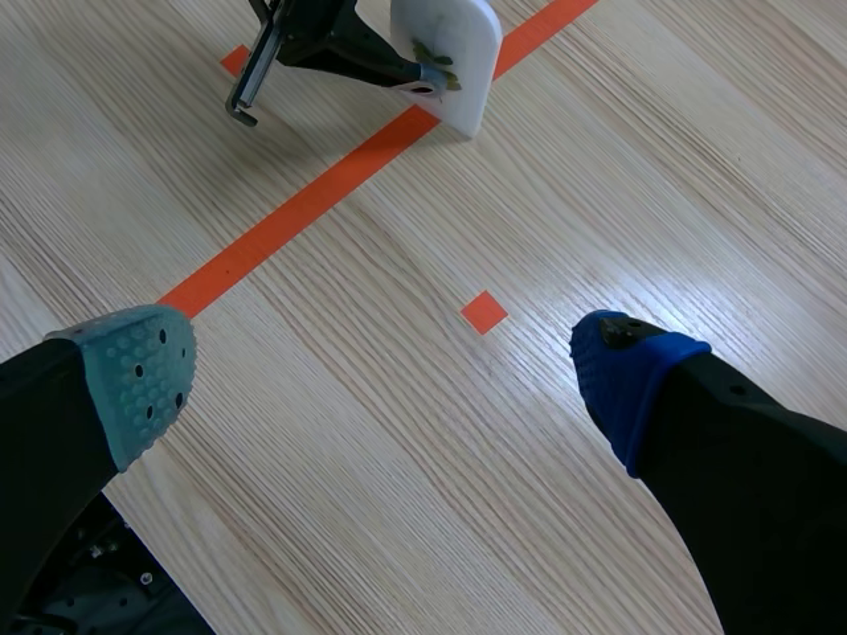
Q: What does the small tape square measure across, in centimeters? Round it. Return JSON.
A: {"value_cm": 2}
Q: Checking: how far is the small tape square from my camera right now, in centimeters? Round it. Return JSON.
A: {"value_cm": 30}
